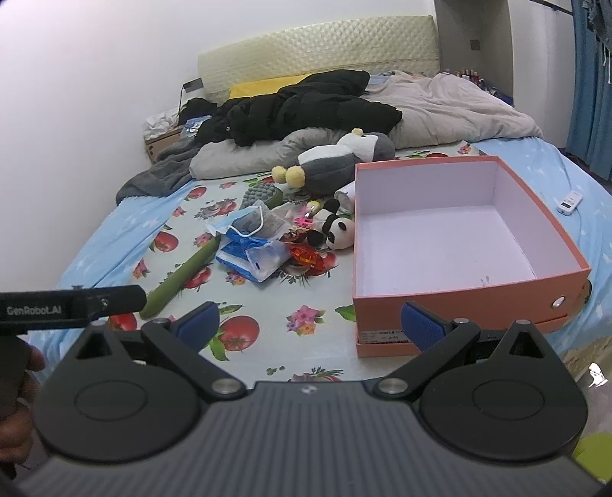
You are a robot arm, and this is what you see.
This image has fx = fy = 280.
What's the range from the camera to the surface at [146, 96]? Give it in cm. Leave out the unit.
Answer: 168.2
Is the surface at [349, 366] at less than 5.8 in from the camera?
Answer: no
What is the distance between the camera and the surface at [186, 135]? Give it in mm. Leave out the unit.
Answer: 1671
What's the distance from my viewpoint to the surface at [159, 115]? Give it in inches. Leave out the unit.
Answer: 69.9
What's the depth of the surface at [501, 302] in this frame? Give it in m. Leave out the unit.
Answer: 0.255
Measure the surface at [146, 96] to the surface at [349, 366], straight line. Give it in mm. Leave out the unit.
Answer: 2224
